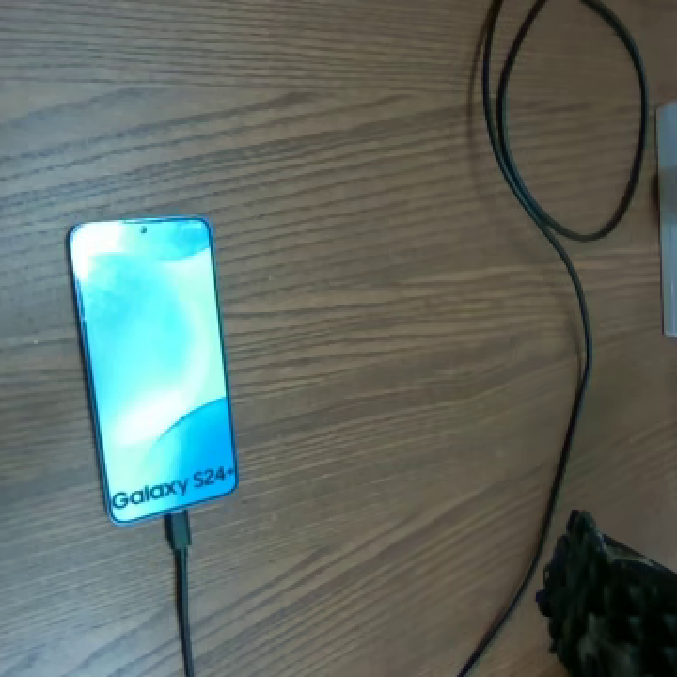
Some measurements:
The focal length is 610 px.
**Question:** The phone seen at <141, 260> is on the left or the right of the end effector? Answer in a sentence.
**Answer:** The phone seen at <141, 260> is positioned to the gripper's left.

